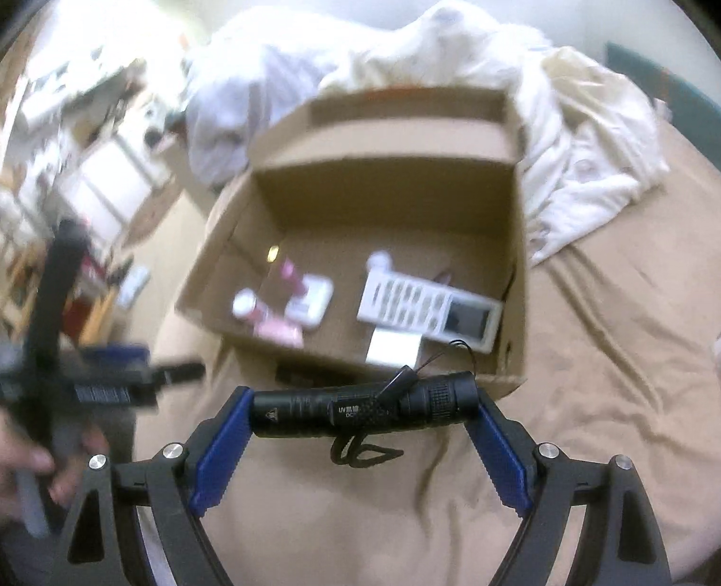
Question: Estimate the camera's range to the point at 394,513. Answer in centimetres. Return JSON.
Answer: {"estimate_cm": 17.7}

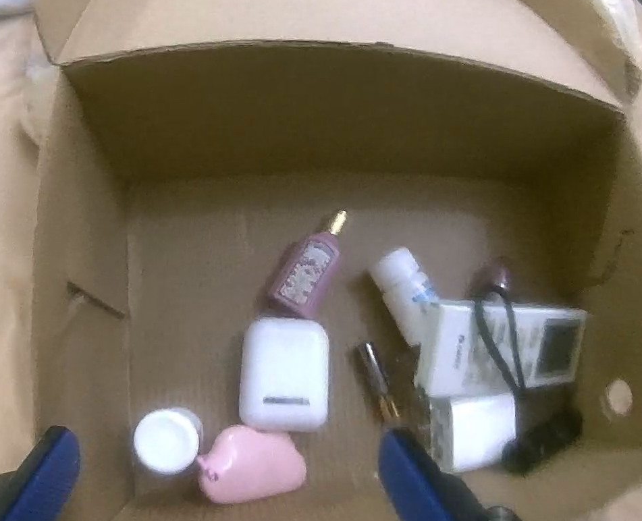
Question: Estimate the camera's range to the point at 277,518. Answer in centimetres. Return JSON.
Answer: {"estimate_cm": 15.2}

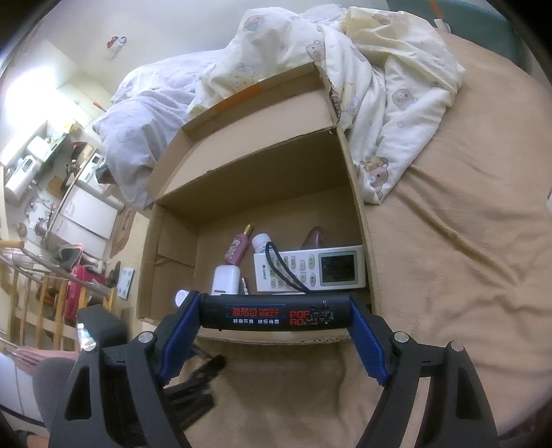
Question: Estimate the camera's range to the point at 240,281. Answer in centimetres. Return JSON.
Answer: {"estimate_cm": 28.8}

